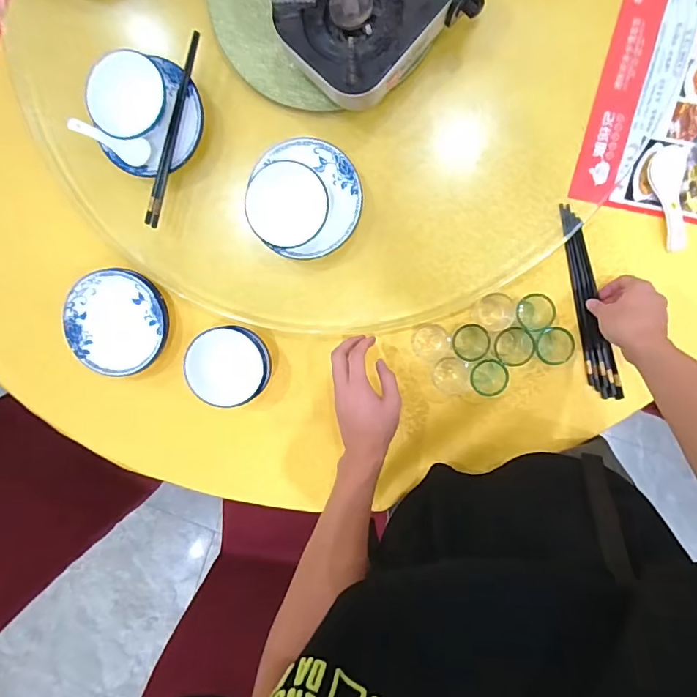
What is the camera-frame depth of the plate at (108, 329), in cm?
69.8
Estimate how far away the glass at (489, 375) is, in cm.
63.5
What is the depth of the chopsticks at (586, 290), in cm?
63.7
